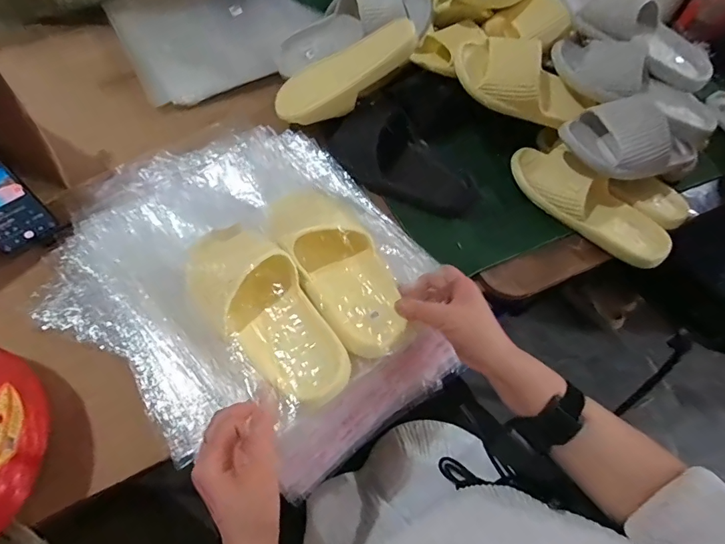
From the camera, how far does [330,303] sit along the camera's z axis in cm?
46.9

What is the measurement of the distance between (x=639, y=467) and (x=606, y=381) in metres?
1.121

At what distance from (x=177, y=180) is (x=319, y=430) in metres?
0.414

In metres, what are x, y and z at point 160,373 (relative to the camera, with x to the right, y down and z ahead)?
(-0.221, 0.111, 0.464)

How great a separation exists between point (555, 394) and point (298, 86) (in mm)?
604

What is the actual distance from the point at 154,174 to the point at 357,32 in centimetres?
39.7

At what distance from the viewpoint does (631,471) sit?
1.287 ft

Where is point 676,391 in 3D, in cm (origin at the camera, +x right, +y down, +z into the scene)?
(97.9, 37.5, 132.1)

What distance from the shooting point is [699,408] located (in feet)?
4.266

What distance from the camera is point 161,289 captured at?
0.494 meters

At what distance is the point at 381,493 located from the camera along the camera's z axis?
54.2 centimetres

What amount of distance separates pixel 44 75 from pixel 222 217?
47.9cm

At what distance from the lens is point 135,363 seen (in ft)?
1.548

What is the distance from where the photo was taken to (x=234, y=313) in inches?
16.79

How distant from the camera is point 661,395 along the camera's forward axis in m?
1.332

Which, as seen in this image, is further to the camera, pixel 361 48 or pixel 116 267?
pixel 361 48

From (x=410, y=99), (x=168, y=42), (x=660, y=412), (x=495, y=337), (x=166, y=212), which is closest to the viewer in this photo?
(x=495, y=337)

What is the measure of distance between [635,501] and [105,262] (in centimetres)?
61.6

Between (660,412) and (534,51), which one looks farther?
(660,412)

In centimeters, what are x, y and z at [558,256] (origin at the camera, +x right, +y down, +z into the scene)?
(28.7, -2.2, 61.9)

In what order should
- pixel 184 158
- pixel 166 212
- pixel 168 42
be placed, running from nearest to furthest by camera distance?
pixel 166 212
pixel 184 158
pixel 168 42

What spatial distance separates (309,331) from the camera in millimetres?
438
